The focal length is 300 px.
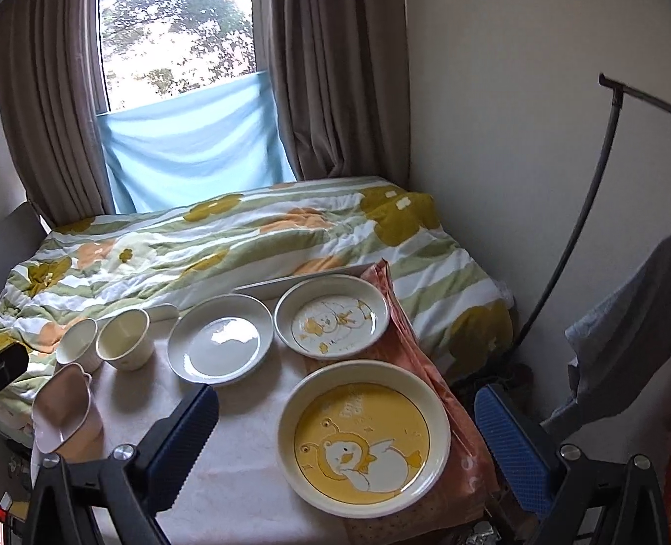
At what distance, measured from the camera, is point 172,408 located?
0.353 metres

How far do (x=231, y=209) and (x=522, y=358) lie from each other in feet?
3.912

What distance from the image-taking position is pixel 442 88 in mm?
988

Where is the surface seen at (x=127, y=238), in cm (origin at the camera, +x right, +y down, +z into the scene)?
(-87.5, -16.2, 105.6)

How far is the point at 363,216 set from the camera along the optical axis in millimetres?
1031

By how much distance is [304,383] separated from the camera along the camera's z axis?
0.344 m

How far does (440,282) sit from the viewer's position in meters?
0.765

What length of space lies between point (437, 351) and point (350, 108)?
3.852 feet

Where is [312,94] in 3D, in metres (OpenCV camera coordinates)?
(-0.111, -0.817, 1.215)

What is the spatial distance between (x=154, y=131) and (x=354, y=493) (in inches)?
67.64

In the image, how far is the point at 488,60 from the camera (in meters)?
0.690

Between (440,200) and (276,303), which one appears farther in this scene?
(440,200)

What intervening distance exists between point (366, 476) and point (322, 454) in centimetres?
5.6

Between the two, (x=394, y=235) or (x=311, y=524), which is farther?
(x=394, y=235)

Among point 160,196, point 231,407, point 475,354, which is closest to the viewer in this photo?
point 231,407

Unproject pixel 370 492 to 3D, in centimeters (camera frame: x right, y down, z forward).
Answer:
(3.5, 23.0, 25.5)

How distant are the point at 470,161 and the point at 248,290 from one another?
87.6cm

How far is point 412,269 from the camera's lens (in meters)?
0.823

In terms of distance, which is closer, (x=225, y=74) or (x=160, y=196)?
(x=225, y=74)

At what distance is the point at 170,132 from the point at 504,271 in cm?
164.8

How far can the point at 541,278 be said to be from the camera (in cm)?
70.2

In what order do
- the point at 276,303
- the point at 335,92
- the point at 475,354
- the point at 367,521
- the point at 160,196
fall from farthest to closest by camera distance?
1. the point at 160,196
2. the point at 335,92
3. the point at 475,354
4. the point at 276,303
5. the point at 367,521

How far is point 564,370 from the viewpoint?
2.005 feet
